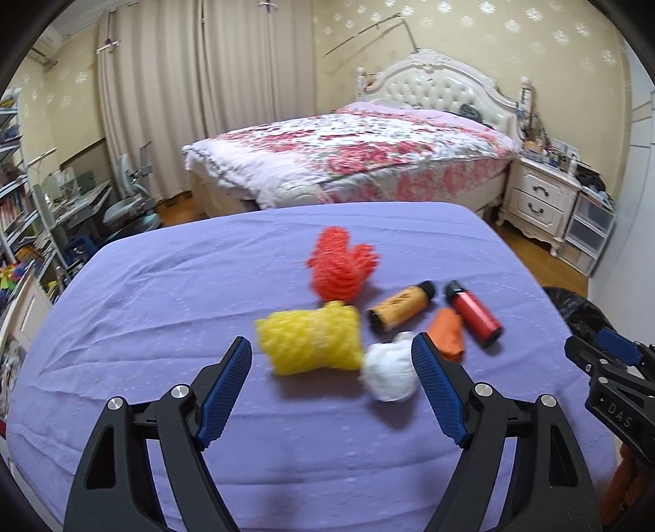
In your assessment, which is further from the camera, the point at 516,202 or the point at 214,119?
the point at 214,119

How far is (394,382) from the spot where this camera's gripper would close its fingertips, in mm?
49

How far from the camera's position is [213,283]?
0.267 metres

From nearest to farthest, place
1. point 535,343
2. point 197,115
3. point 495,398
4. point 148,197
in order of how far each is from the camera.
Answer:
point 495,398 → point 535,343 → point 148,197 → point 197,115

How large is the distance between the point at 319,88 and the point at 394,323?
341.7cm

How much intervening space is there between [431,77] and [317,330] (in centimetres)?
251.1

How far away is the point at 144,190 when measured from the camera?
1525mm

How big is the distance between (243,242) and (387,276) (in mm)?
200

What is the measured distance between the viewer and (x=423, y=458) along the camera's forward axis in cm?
12.2

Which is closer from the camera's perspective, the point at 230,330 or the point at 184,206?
the point at 230,330

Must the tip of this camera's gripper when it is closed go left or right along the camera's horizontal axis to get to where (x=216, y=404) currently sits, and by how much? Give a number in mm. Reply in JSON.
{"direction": "left", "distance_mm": 39}

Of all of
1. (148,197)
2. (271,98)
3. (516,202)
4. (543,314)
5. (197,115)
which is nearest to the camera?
(543,314)

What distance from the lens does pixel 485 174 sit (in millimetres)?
1058

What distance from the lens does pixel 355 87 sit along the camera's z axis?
239.5 cm

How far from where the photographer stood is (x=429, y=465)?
118mm

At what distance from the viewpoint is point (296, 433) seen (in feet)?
0.472

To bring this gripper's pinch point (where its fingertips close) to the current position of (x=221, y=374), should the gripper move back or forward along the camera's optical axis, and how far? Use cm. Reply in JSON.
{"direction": "back", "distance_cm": 4.8}

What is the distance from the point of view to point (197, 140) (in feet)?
6.806

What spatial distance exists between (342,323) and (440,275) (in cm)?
14.9

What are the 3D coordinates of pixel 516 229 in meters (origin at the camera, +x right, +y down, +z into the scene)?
(1.412, -0.349, 1.504)

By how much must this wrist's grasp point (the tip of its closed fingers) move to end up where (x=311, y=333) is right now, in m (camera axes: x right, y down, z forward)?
(-0.012, 0.002, 0.027)

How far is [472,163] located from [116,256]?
4.185ft

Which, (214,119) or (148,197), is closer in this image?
(148,197)

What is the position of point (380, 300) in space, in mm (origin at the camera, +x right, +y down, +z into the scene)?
(47, 24, 235)

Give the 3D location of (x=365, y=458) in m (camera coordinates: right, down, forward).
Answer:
(0.022, 0.117, 0.128)

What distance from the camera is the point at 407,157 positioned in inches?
27.69

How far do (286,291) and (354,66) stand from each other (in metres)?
3.204
